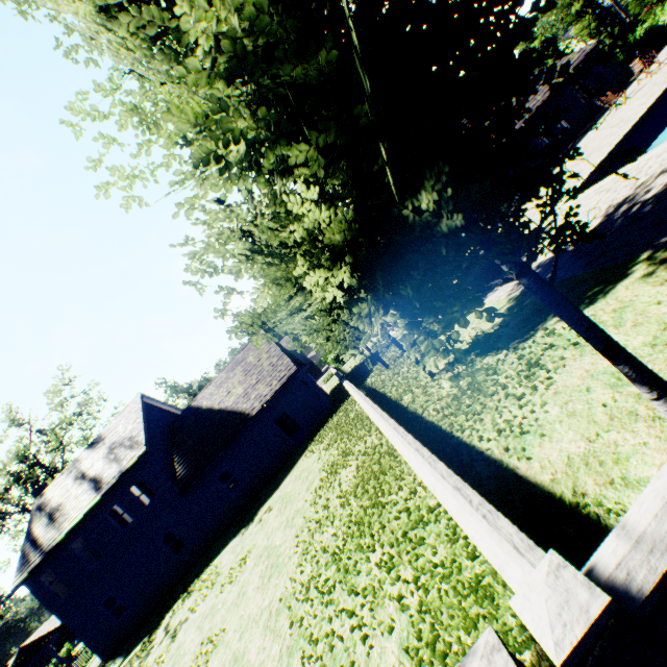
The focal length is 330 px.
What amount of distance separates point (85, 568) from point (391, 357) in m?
22.5

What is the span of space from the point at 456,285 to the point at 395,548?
4.64 meters

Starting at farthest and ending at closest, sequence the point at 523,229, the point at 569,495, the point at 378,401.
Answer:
the point at 378,401 → the point at 569,495 → the point at 523,229

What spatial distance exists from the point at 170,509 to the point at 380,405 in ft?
55.0

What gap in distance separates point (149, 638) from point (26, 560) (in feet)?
42.5

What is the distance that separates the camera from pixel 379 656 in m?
3.98

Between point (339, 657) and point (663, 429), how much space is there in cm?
482

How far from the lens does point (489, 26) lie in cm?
177

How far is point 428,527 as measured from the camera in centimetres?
491

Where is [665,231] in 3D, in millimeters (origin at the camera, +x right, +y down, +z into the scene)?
(5719, -1751, 5746)

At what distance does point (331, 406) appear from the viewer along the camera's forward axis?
70.6 ft

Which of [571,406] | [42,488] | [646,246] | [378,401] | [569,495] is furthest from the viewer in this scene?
[42,488]

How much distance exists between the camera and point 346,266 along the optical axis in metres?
2.53

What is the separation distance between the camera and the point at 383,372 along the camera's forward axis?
54.4ft

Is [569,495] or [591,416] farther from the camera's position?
[591,416]

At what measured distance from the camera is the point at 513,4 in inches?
67.2

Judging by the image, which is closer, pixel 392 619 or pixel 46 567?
pixel 392 619

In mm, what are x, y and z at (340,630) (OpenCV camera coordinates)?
(100, 4358, 4902)

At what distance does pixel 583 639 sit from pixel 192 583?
777 inches

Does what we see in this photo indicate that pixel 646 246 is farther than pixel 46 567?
No

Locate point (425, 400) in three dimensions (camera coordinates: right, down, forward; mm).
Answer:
(2472, 1801, 8938)

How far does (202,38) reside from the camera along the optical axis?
7.32 ft

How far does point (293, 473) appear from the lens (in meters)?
16.2
